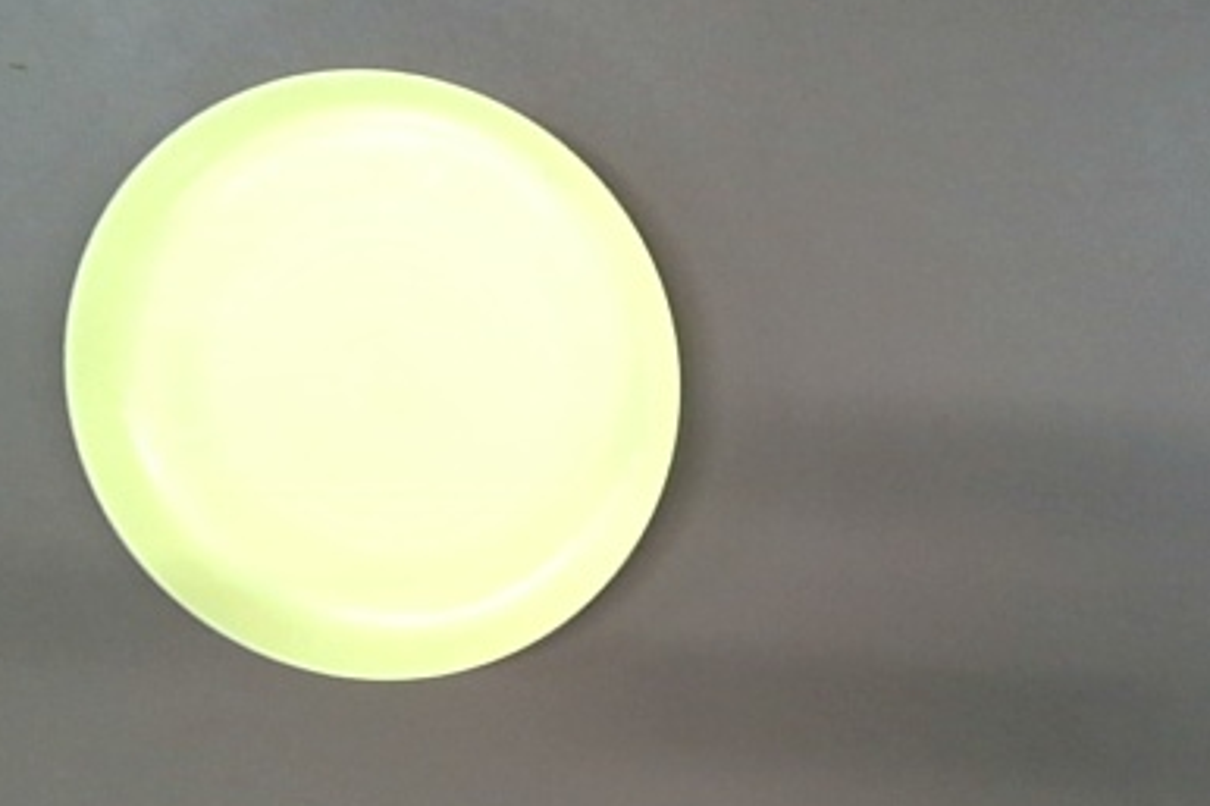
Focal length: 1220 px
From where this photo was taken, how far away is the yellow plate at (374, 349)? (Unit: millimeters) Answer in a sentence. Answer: The yellow plate at (374, 349) lies at roughly 371 mm from the camera.
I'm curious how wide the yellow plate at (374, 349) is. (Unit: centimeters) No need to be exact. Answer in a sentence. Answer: Measured across, the yellow plate at (374, 349) comes to 18 cm.
